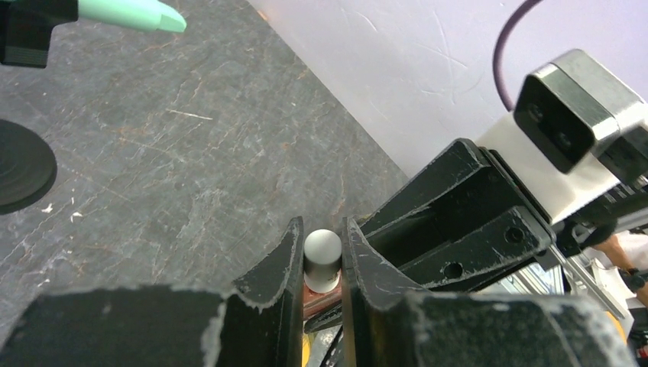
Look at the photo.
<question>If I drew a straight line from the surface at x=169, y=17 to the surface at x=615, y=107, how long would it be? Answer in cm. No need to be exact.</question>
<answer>Around 33 centimeters, point to point.</answer>
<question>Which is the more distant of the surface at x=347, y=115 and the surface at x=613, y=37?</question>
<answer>The surface at x=347, y=115 lies farther out.</answer>
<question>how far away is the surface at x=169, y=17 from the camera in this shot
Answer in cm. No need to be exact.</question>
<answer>About 29 centimeters.</answer>
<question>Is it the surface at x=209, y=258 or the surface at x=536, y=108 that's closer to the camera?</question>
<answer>The surface at x=536, y=108 is closer.</answer>
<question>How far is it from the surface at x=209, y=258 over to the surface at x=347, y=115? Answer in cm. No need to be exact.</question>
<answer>Best guess: 50 centimeters.</answer>
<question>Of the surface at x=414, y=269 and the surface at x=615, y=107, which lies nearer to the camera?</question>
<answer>The surface at x=615, y=107 is closer.</answer>
